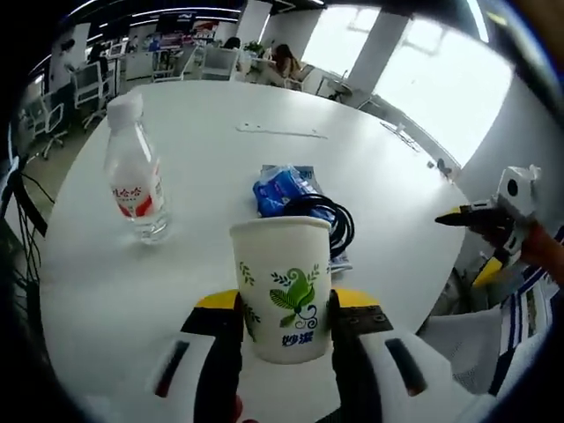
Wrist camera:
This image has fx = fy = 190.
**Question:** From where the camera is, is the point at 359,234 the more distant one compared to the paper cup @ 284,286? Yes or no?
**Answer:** Yes.

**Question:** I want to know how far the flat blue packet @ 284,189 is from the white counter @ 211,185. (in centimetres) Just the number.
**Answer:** 12.0

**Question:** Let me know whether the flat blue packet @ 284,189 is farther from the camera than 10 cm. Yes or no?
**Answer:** Yes.

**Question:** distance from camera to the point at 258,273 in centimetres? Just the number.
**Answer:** 8.6

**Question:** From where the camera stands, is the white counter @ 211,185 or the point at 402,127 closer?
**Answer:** white counter @ 211,185

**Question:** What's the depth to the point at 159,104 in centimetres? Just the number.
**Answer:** 43.2

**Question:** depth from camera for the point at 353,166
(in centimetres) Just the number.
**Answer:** 49.9

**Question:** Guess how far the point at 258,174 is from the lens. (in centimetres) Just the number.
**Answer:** 34.4

